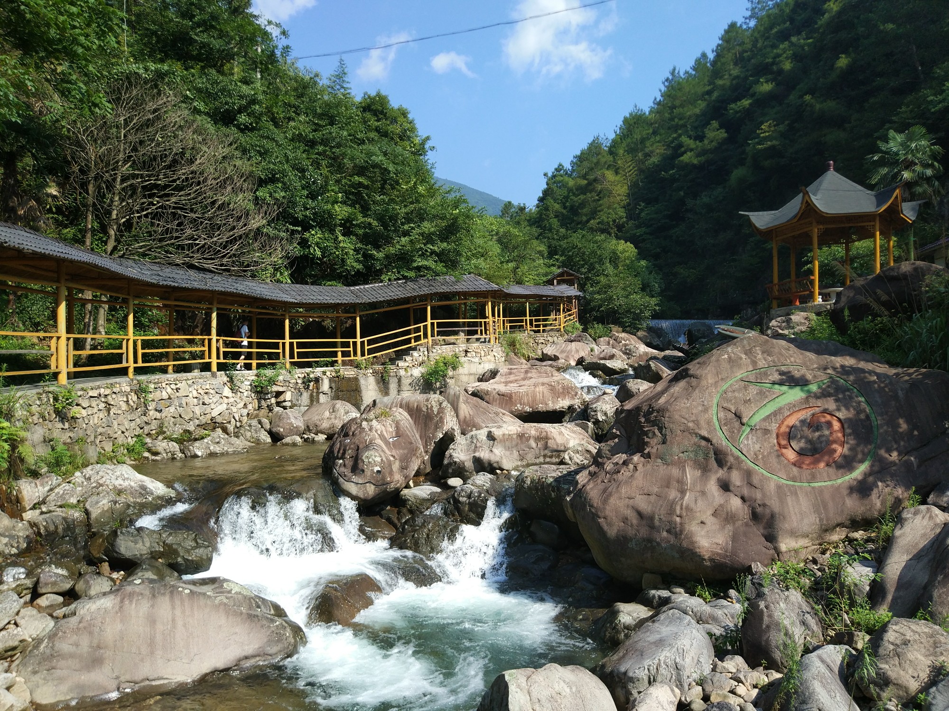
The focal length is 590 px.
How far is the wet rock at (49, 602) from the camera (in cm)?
708.6
